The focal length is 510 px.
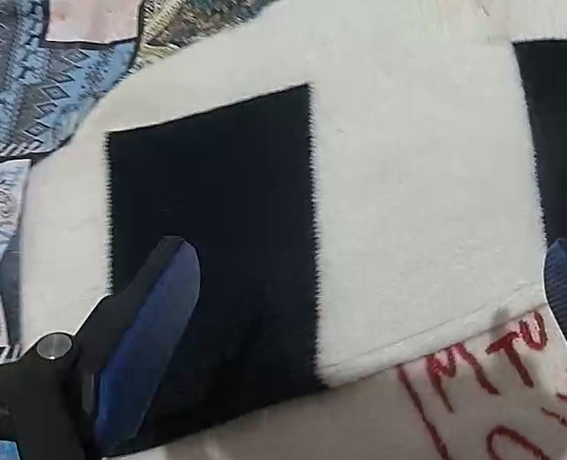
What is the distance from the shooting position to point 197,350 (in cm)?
20.5

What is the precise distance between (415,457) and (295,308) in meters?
0.076

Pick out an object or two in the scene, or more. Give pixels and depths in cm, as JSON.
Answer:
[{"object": "cream sweater", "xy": [420, 156], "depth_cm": 20.7}]

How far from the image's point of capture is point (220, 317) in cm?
20.8

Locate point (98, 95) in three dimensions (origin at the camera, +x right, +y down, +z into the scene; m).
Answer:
(-0.148, -0.097, 0.368)

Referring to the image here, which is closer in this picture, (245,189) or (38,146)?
(245,189)

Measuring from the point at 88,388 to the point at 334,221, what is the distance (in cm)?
14.5

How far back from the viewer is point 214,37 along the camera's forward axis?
0.857 ft

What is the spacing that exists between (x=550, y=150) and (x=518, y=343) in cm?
8.6

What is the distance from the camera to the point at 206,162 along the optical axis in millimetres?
230

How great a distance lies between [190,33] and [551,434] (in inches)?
12.89

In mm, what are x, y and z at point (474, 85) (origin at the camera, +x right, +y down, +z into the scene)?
(86, -63, 208)

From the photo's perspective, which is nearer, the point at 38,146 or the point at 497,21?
the point at 497,21

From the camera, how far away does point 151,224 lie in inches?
8.95

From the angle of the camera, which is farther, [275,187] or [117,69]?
[117,69]

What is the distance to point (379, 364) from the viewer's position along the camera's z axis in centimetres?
18.9

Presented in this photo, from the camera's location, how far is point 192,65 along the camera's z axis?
0.255 m

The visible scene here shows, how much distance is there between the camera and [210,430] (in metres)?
0.196
